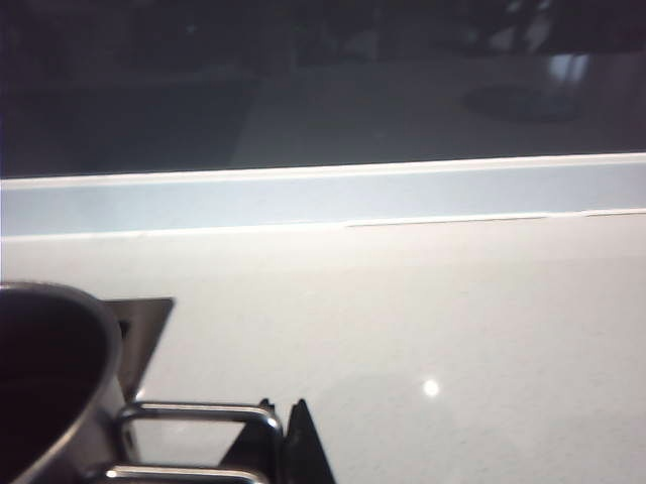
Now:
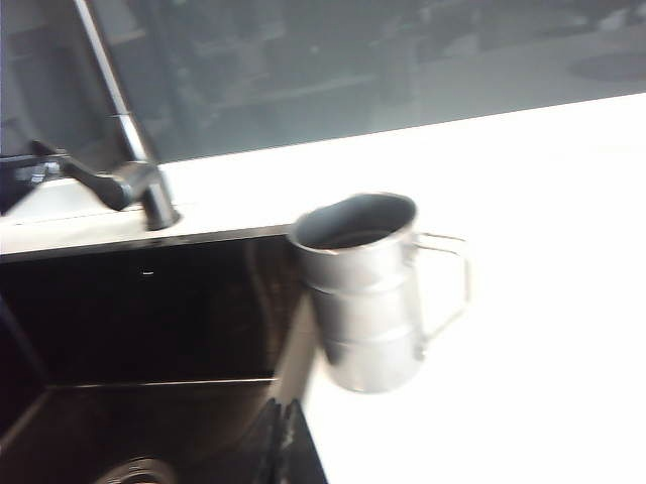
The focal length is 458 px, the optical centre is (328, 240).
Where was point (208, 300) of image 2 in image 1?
out of view
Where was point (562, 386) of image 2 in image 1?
out of view
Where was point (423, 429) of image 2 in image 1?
out of view
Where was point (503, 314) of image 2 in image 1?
out of view
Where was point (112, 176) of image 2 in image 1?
out of view
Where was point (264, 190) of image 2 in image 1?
[73, 233]
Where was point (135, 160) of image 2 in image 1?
out of view
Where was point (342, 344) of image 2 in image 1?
out of view
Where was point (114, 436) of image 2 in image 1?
out of view
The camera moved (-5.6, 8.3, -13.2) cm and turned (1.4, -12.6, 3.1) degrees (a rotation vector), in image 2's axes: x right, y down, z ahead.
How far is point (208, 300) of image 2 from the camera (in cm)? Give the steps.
In image 1: out of view, so can't triangulate
Estimated depth ~ 54.5 cm
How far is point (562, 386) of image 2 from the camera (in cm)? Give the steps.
In image 1: out of view, so can't triangulate
Estimated depth ~ 26.2 cm
